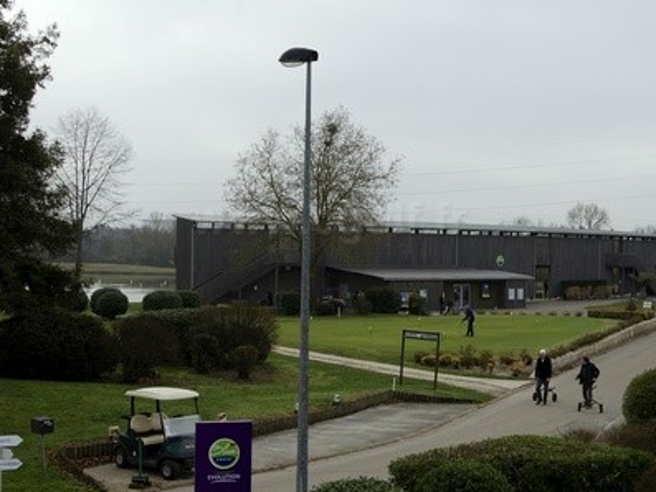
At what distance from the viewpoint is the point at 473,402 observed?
1168 inches

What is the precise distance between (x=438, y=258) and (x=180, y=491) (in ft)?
202

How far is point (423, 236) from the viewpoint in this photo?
7700cm

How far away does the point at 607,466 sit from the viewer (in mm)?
14493

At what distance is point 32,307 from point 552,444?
1904 centimetres

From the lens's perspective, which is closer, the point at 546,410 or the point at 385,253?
the point at 546,410

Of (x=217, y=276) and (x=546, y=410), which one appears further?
(x=217, y=276)

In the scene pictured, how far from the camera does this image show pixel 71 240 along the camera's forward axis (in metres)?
32.2

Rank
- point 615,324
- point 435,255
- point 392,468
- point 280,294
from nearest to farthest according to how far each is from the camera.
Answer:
point 392,468
point 615,324
point 280,294
point 435,255

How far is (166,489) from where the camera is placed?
1737cm

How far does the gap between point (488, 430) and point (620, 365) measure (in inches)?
604

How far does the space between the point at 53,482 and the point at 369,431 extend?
910 centimetres

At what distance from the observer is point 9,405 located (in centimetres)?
2378

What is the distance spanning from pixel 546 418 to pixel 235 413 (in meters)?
8.22

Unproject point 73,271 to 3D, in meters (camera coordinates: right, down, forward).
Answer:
(-8.66, 0.87, 33.58)

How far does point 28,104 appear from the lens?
102ft

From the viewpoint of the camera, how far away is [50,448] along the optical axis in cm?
1938

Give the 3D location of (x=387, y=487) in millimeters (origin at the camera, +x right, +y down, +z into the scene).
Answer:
(602, 2447, 10042)

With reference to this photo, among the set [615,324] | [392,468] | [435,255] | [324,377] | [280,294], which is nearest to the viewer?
[392,468]

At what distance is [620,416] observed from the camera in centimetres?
2618

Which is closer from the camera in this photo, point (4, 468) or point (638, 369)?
point (4, 468)

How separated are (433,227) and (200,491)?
67.2m

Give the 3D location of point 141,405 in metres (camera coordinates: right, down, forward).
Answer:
(-4.72, 4.03, 25.05)
